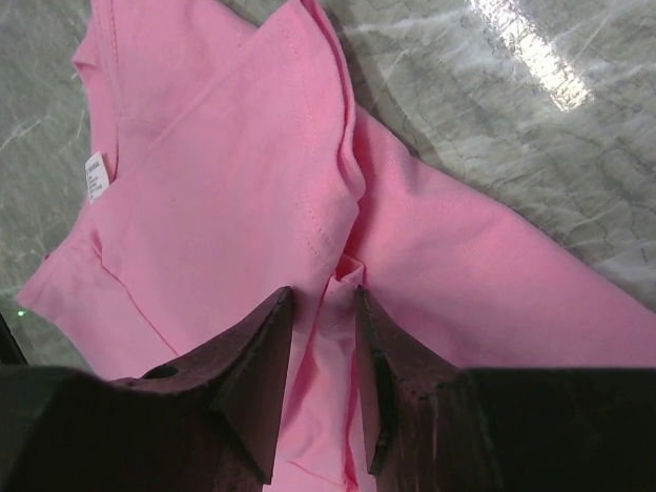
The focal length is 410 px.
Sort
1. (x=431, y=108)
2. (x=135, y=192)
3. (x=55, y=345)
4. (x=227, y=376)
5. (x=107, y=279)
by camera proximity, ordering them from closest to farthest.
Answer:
(x=227, y=376), (x=431, y=108), (x=135, y=192), (x=107, y=279), (x=55, y=345)

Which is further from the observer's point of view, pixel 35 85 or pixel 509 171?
pixel 35 85

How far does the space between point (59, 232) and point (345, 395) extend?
0.239m

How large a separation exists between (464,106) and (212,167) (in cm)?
10.7

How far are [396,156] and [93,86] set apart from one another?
180mm

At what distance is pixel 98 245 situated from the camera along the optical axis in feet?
0.782

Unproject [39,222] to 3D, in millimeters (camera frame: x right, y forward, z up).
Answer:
(-208, 300, 17)

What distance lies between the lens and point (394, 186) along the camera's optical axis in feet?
0.451

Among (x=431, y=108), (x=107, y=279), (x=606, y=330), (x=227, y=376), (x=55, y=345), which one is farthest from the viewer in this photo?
(x=55, y=345)

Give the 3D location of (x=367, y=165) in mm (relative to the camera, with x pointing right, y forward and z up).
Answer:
(14, 141, 27)

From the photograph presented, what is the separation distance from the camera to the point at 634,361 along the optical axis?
4.55 inches

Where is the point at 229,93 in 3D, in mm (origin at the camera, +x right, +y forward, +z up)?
(-40, 167, 62)

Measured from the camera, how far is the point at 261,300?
18.3 centimetres

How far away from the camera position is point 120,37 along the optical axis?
0.183 metres

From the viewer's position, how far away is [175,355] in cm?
23.0

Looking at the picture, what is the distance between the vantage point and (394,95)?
0.144m

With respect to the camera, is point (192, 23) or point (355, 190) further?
point (192, 23)

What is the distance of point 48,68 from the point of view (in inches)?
9.96

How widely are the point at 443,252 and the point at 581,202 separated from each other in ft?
0.143

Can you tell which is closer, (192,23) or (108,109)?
(192,23)

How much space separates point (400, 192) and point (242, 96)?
0.077 meters

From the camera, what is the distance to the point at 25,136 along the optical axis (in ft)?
0.932

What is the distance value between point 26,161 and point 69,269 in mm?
98
